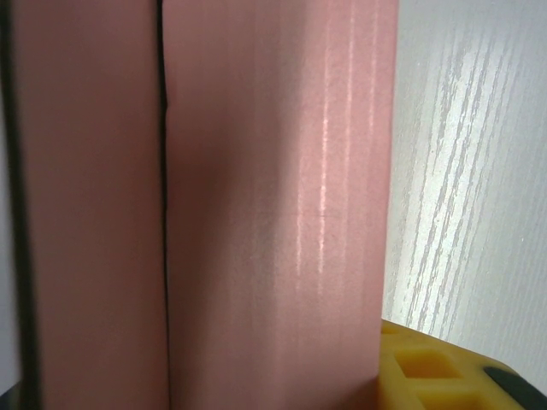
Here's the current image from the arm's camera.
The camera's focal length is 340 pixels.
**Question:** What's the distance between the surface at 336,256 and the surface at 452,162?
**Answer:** They're about 12.4 cm apart.

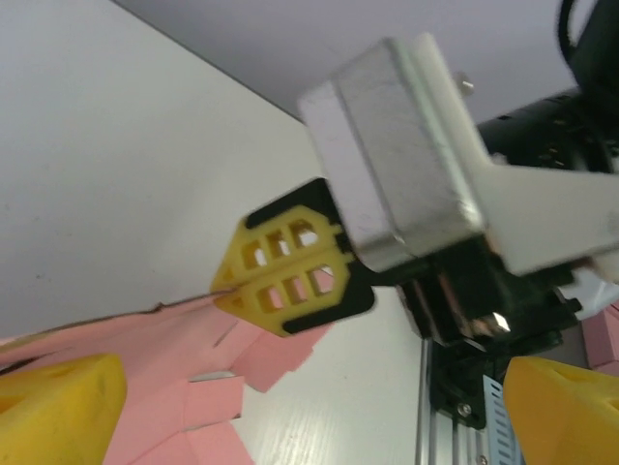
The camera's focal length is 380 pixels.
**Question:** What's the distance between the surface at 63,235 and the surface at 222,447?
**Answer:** They're about 21.9 cm apart.

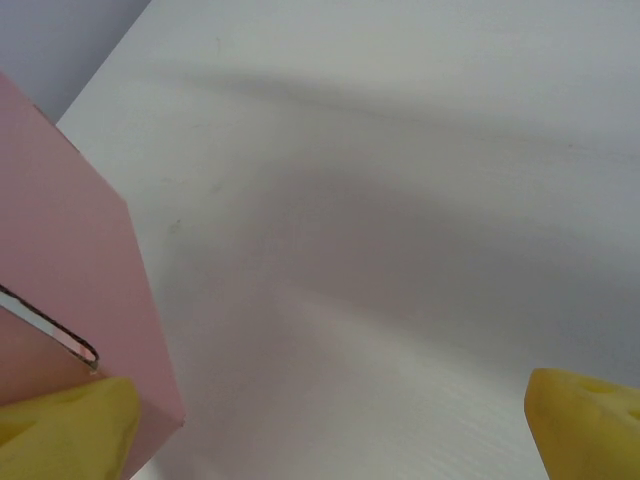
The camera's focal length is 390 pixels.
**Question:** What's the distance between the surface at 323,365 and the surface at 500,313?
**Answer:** They're about 11.2 cm apart.

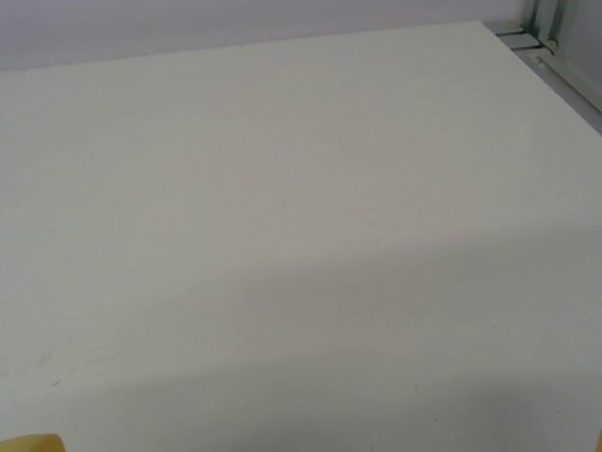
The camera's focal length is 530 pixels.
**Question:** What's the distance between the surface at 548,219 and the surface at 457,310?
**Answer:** They're about 7.4 cm apart.

